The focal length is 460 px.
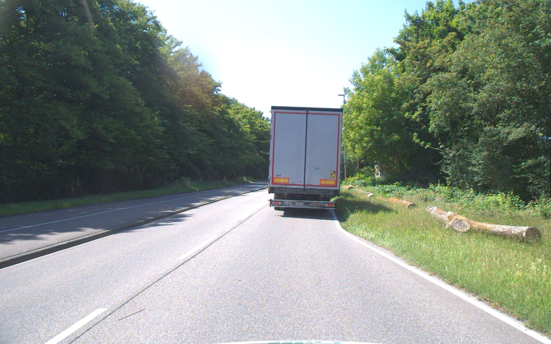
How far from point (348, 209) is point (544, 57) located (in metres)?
10.3

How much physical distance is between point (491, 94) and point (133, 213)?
1565 cm

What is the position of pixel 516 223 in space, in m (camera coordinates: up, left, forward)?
(-1.36, -6.26, 12.28)

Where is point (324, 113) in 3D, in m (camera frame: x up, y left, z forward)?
(1.85, -1.53, 16.01)

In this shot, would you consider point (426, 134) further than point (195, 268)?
Yes

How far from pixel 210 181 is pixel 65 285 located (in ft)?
144

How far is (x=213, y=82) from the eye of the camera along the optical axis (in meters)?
54.8

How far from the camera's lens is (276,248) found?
9.24m

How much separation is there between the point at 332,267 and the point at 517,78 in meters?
15.9

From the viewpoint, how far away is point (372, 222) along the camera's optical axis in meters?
13.6

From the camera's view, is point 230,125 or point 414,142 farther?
point 230,125

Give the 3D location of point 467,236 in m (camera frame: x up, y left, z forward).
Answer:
(-1.40, -4.12, 10.18)

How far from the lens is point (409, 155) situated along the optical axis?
130 feet

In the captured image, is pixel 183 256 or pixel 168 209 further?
pixel 168 209

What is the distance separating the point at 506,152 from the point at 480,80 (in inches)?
145

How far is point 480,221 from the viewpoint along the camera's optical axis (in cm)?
1210

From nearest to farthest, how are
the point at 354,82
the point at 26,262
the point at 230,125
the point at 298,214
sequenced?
the point at 26,262 < the point at 298,214 < the point at 354,82 < the point at 230,125

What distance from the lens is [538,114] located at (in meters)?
20.0

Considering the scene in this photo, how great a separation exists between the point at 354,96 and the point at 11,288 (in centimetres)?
3229

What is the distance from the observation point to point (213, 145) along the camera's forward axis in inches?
2334

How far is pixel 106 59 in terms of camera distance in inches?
969

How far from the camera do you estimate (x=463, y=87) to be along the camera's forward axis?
74.1 feet

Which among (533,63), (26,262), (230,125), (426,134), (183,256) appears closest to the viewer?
(183,256)
